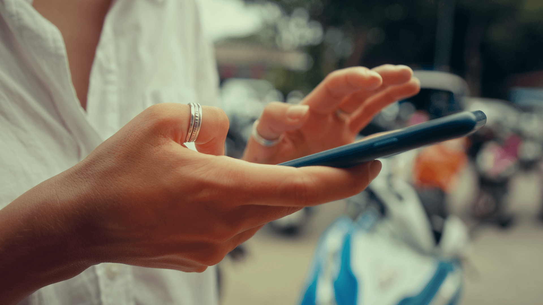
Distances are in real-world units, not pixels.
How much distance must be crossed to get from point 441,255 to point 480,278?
6.81ft

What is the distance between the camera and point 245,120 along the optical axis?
5.88 m

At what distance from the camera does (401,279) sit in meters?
1.85

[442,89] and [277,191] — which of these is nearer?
[277,191]

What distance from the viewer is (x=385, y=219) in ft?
7.69

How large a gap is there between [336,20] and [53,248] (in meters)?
12.1

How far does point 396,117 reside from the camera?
3588 millimetres

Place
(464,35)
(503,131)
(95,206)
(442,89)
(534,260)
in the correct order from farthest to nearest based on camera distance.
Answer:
1. (464,35)
2. (503,131)
3. (534,260)
4. (442,89)
5. (95,206)

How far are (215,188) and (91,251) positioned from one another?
0.79 ft

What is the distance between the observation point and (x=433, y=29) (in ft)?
50.8

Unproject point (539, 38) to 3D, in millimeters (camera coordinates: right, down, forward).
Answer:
(14333, -6082, 18406)

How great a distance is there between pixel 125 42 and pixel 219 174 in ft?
2.54

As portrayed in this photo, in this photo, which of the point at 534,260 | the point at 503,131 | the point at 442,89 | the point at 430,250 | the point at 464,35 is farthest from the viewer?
the point at 464,35

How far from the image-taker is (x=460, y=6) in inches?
656

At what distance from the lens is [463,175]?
760 cm

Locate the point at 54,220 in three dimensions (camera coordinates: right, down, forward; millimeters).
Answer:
(-357, 111, 566)

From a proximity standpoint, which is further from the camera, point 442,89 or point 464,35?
point 464,35

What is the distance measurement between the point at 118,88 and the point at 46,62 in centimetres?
23

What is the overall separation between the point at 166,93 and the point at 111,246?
0.64m

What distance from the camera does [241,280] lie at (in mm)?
3658

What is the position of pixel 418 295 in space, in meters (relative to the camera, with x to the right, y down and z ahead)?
(0.76, 0.74, 1.78)

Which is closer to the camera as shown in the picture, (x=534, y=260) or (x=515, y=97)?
(x=534, y=260)

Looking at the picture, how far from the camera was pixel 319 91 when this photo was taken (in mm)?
996
